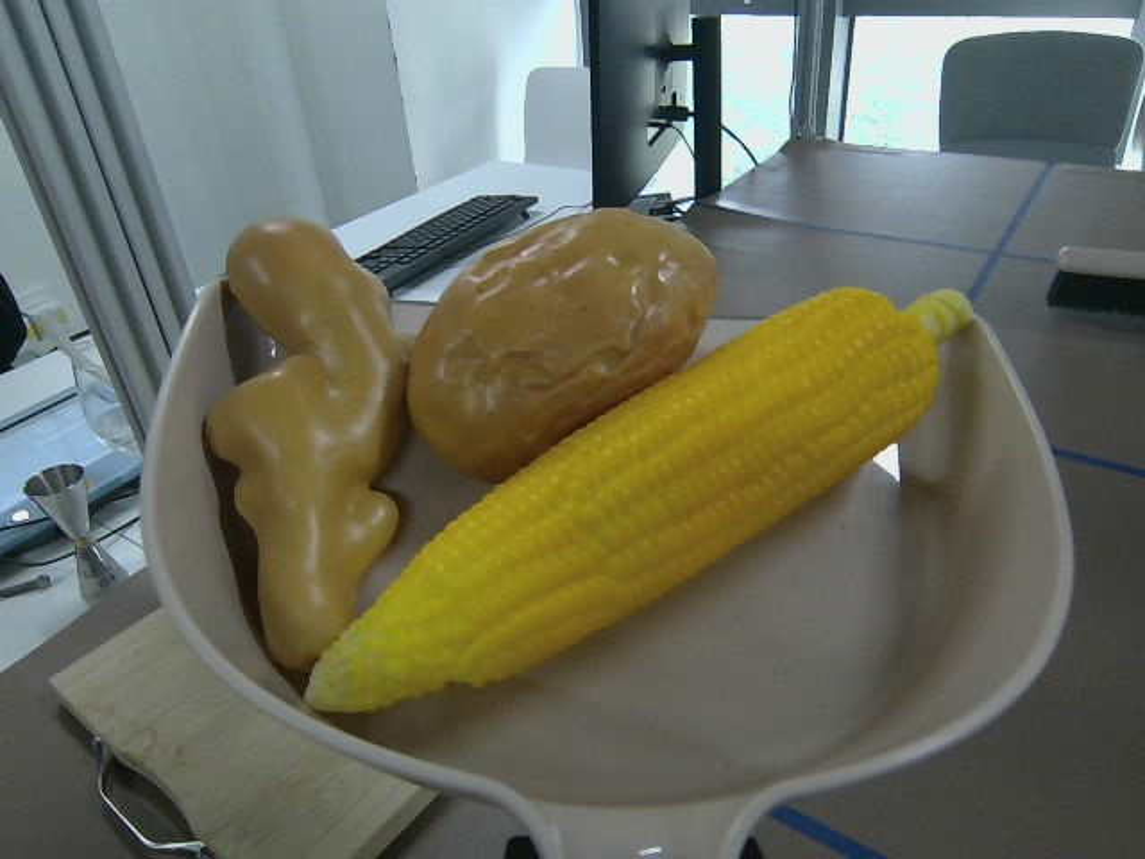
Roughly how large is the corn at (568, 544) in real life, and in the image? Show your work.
Actual size ≈ 17.5 cm
Edges: (314, 706), (961, 297)
Apparent size = √((961 − 314)² + (706 − 297)²) = 765 px
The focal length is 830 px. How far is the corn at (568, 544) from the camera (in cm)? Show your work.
Depth = focal length × actual size / apparent size = 830 × 17.5 / 765 = 19.0 cm
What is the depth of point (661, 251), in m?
0.197
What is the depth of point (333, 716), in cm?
16.6
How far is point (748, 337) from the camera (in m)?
0.197
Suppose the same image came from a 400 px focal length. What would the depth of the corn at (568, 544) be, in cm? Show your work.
Depth = focal length × actual size / apparent size = 400 × 17.5 / 765 = 9.2 cm
